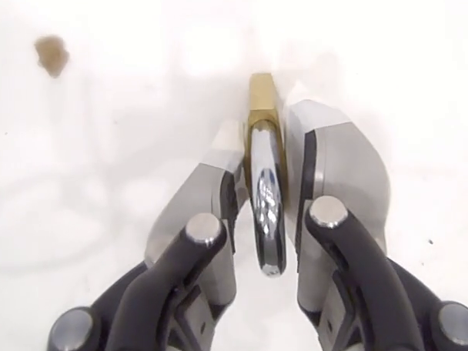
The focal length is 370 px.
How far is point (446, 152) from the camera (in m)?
0.15
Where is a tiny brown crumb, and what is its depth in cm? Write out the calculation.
Pixel: (50, 47)
Edges: (48, 36), (57, 76)
Apparent size = sqrt((57 - 48)**2 + (76 - 36)**2) = 41 px
True size ~ 1.4 cm
Distance from the camera = focal length * true size / apparent size = 370 * 1.4 / 41 = 12.6 cm
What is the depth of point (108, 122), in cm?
13.8
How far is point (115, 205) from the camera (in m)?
0.15
